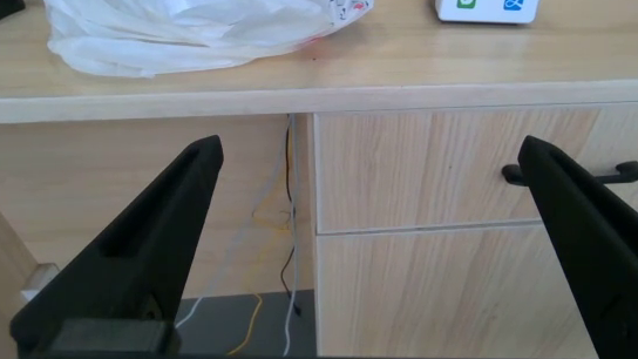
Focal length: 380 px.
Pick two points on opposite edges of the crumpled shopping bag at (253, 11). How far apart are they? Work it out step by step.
Real size ≈ 28.0 cm
Endpoints: (46, 11), (368, 11)
Size in the image = 368 - 46 = 322 px
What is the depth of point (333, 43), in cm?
34.6
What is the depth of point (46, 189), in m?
0.91
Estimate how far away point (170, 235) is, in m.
0.09
